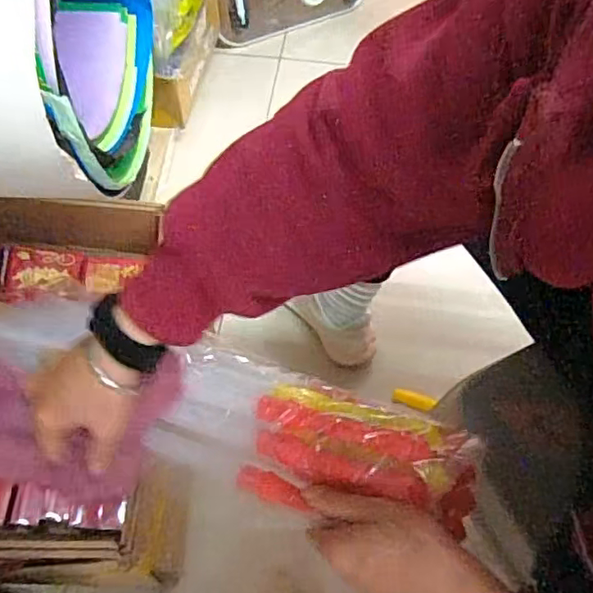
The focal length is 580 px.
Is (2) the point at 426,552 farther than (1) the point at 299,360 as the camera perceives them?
No

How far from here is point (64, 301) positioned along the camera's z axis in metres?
0.610

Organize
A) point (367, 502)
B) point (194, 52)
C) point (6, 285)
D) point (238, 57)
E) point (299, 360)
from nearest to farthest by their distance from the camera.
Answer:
point (367, 502)
point (6, 285)
point (299, 360)
point (194, 52)
point (238, 57)

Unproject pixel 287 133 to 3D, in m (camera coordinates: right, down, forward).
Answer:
(-0.006, -0.107, 0.381)

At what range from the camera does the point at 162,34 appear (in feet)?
3.462

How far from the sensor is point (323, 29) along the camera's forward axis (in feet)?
4.730

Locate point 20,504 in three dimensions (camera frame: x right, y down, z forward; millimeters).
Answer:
(-263, 199, 554)

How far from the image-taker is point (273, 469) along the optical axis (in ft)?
1.504

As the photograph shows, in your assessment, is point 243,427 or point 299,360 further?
point 299,360

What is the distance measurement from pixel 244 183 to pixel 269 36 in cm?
112.9

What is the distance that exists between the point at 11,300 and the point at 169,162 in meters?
0.637

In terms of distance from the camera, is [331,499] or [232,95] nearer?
[331,499]

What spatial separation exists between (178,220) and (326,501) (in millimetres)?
229

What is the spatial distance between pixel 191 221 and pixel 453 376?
0.660 meters

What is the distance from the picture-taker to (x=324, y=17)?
1435 mm

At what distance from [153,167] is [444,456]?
0.923m

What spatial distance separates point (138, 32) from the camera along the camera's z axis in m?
0.472

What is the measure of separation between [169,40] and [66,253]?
52.7 cm

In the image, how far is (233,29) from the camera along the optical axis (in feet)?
4.391

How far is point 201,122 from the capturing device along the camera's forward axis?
117.9 centimetres

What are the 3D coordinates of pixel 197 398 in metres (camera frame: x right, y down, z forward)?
(-0.083, 0.086, 0.490)

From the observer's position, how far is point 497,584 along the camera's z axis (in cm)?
34.3

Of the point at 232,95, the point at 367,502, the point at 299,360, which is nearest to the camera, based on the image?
the point at 367,502
